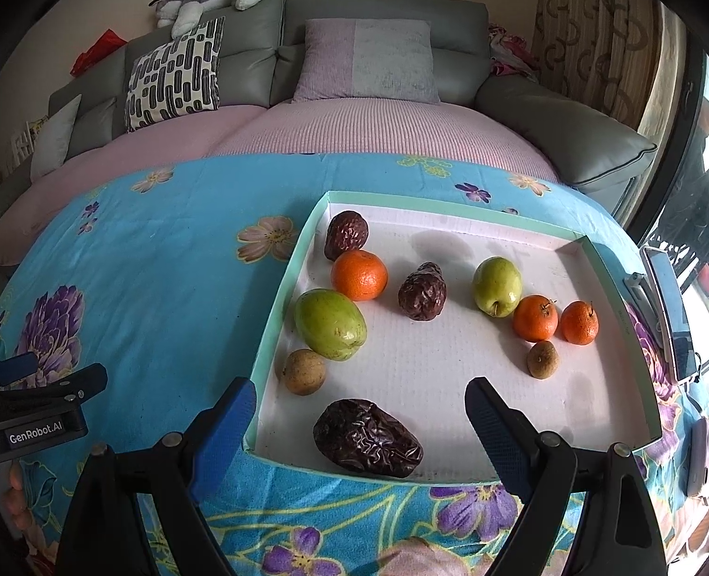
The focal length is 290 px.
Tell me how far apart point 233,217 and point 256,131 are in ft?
1.028

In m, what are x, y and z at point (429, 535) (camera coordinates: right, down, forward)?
(0.040, 0.131, 0.106)

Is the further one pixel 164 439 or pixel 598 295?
pixel 598 295

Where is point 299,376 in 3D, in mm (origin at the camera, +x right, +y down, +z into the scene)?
(-30, 48, 148)

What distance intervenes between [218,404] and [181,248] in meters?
0.228

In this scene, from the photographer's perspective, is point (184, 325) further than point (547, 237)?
No

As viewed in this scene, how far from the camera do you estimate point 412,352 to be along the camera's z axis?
0.180 m

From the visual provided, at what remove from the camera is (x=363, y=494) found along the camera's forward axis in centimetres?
12.5

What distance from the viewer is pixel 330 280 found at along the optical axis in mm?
200

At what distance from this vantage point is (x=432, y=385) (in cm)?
16.5

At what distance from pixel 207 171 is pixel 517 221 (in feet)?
1.350

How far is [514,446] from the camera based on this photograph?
64 millimetres

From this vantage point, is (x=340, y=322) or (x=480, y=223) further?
(x=480, y=223)

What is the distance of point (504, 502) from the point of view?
0.114 m

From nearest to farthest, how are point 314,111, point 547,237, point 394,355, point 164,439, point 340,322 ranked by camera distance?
1. point 164,439
2. point 340,322
3. point 394,355
4. point 547,237
5. point 314,111

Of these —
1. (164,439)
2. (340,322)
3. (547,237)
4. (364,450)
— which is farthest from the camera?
(547,237)

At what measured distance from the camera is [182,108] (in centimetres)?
65.1

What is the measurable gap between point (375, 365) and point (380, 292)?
5.1 centimetres

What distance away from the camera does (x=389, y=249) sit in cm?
24.7

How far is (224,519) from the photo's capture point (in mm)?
107

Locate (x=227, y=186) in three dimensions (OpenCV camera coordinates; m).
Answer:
(-0.166, -0.134, 0.331)

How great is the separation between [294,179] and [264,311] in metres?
0.202

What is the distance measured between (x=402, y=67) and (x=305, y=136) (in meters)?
0.420
